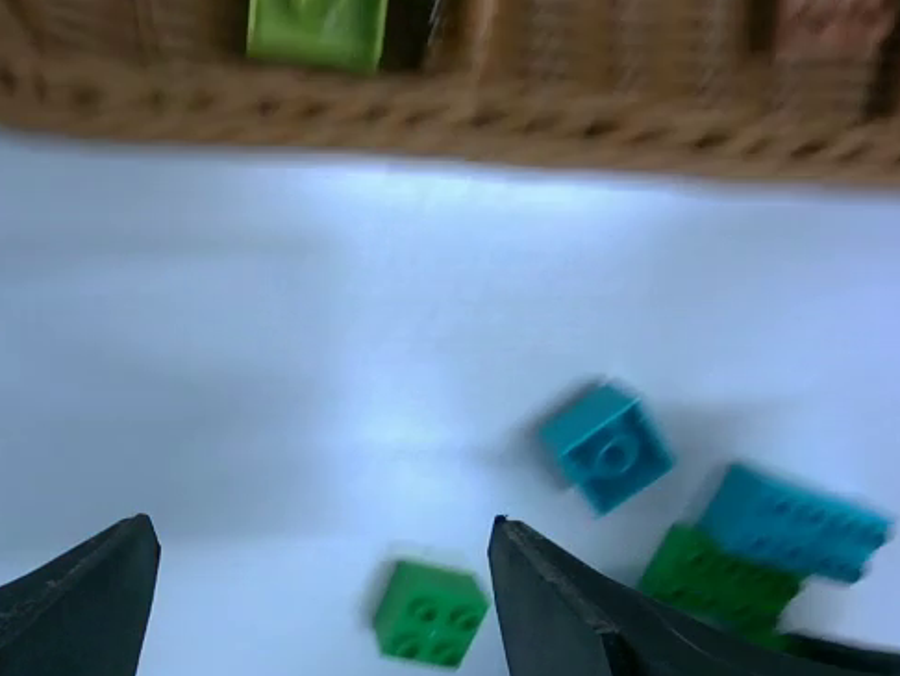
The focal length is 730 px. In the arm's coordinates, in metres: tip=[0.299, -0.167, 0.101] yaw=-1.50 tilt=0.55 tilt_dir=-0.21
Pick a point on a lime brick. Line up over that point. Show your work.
Lime brick: at (317, 26)
Going straight down, the gripper lands at: (282, 404)
Offset right in the picture ≈ 0.009 m
Offset up in the picture ≈ 0.104 m
Picture right, in the arm's axes = (cos(yaw), sin(yaw)) = (cos(-1.50), sin(-1.50)) = (0.071, -0.997)
Picture up, in the arm's axes = (-sin(yaw), cos(yaw)) = (0.997, 0.071)
Move = offset right * picture right + offset up * picture up = 0.009 * (0.071, -0.997) + 0.104 * (0.997, 0.071) = (0.104, -0.002) m
Goal = tip + move = (0.299, -0.167) + (0.104, -0.002) = (0.403, -0.169) m
Distance to move = sqrt(0.104^2 + (-0.002)^2) = 0.104 m
Lined up to begin with (within 0.02 m)? 0.104 >= 0.02, so no
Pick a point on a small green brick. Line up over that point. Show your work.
Small green brick: at (430, 612)
Going straight down, the gripper lands at: (282, 404)
Offset right in the picture ≈ 0.048 m
Offset up in the picture ≈ -0.076 m
Picture right, in the arm's axes = (cos(yaw), sin(yaw)) = (cos(-1.50), sin(-1.50)) = (0.071, -0.997)
Picture up, in the arm's axes = (-sin(yaw), cos(yaw)) = (0.997, 0.071)
Move = offset right * picture right + offset up * picture up = 0.048 * (0.071, -0.997) + (-0.076) * (0.997, 0.071) = (-0.072, -0.053) m
Goal = tip + move = (0.299, -0.167) + (-0.072, -0.053) = (0.227, -0.220) m
Distance to move = sqrt((-0.072)^2 + (-0.053)^2) = 0.089 m
Lined up to begin with (within 0.02 m)? 0.089 >= 0.02, so no
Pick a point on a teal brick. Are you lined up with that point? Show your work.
Teal brick: at (606, 445)
Going straight down, the gripper lands at: (282, 404)
Offset right in the picture ≈ 0.103 m
Offset up in the picture ≈ -0.013 m
Picture right, in the arm's axes = (cos(yaw), sin(yaw)) = (cos(-1.50), sin(-1.50)) = (0.071, -0.997)
Picture up, in the arm's axes = (-sin(yaw), cos(yaw)) = (0.997, 0.071)
Move = offset right * picture right + offset up * picture up = 0.103 * (0.071, -0.997) + (-0.013) * (0.997, 0.071) = (-0.006, -0.104) m
Goal = tip + move = (0.299, -0.167) + (-0.006, -0.104) = (0.293, -0.271) m
Distance to move = sqrt((-0.006)^2 + (-0.104)^2) = 0.104 m
Lined up (within 0.02 m)? 0.104 >= 0.02, so no
